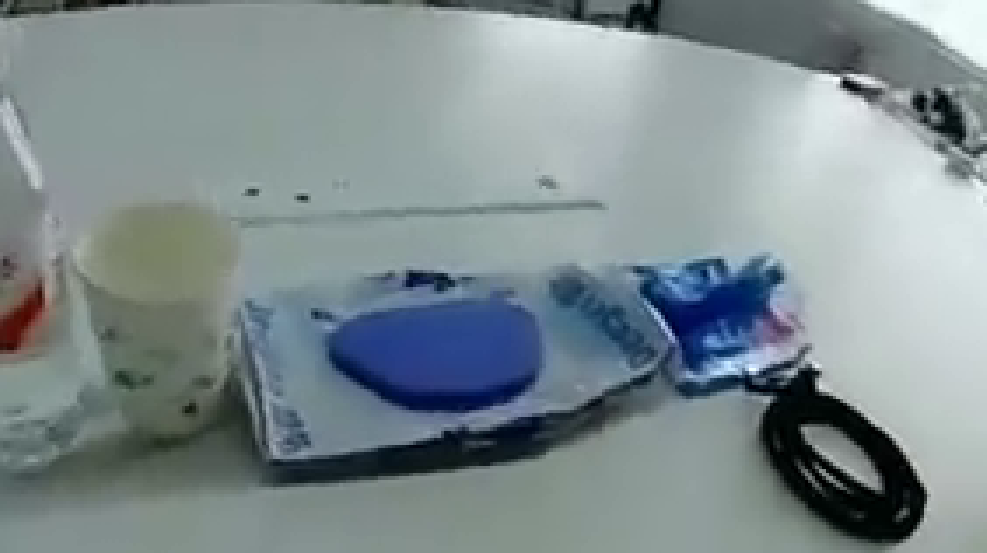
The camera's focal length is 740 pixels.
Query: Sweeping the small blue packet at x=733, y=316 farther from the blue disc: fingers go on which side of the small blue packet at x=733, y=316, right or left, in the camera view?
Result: Left.
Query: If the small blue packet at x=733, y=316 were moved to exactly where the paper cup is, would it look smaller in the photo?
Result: No.
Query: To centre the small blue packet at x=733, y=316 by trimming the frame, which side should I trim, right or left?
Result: Left.
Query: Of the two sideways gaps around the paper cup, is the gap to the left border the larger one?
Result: No.
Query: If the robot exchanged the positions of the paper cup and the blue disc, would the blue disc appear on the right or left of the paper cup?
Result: Left.
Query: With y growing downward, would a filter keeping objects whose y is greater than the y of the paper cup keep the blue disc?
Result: Yes.
